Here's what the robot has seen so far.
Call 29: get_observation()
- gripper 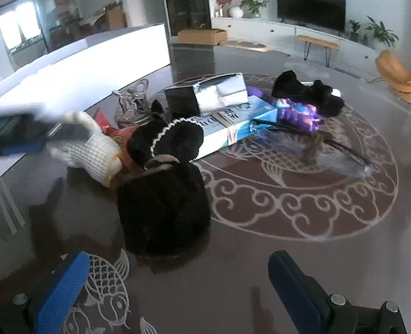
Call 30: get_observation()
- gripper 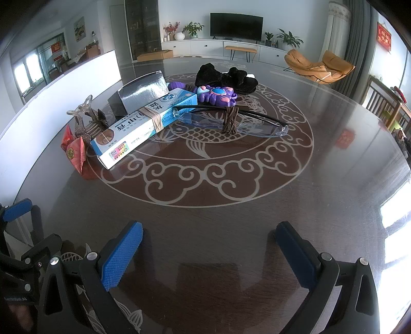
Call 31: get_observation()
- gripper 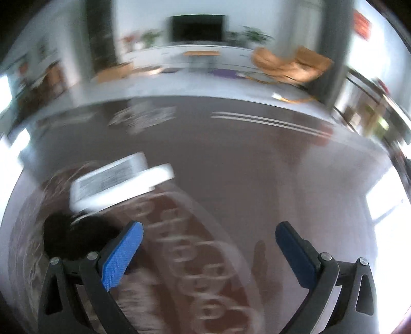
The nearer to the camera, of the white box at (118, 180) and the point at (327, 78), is the white box at (118, 180).
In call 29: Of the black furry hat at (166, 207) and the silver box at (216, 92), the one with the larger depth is the silver box.
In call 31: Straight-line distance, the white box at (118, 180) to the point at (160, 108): 0.16 metres.
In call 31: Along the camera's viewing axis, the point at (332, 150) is 0.20 metres out.
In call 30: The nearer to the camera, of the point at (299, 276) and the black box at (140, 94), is the point at (299, 276).
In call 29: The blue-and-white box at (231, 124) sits 0.23 metres from the camera.
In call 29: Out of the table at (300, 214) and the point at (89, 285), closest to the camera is the point at (89, 285).
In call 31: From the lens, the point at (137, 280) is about 0.10 metres away.
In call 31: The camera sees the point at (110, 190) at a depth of 0.15 metres.
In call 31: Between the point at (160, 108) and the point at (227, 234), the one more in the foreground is the point at (227, 234).
